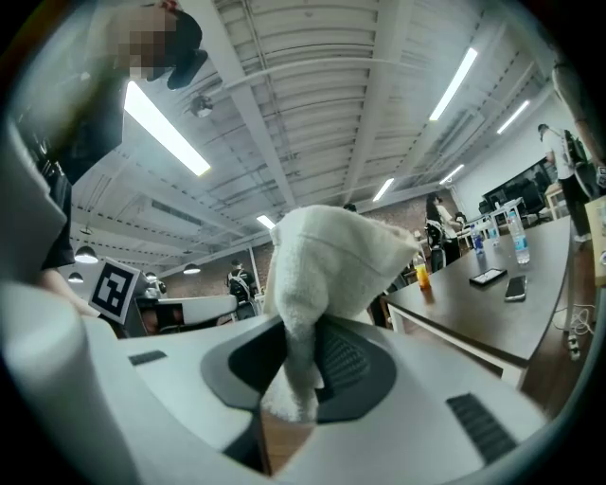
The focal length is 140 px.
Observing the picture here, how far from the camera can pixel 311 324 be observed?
8.7 centimetres

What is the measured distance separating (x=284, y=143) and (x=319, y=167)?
1.04 m

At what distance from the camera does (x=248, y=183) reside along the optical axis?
8.746 ft

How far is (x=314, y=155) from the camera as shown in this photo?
2461 mm

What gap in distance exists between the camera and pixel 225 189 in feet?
8.55

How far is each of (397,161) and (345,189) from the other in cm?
168.8

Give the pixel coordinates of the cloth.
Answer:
(327, 270)

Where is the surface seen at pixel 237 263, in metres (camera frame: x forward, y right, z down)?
(2.482, -1.206, 0.428)

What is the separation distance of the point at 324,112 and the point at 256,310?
3253mm

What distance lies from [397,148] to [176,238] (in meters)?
6.58

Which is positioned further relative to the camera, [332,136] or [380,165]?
[380,165]

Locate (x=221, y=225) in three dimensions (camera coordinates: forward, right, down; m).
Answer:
(3.371, -2.094, -0.380)

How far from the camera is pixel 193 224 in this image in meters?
2.84

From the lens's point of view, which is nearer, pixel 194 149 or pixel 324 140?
pixel 194 149

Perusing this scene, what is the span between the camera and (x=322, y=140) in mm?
2134

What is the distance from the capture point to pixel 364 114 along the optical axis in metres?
1.64

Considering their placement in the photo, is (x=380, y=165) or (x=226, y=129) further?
(x=380, y=165)

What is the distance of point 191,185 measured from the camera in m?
2.12
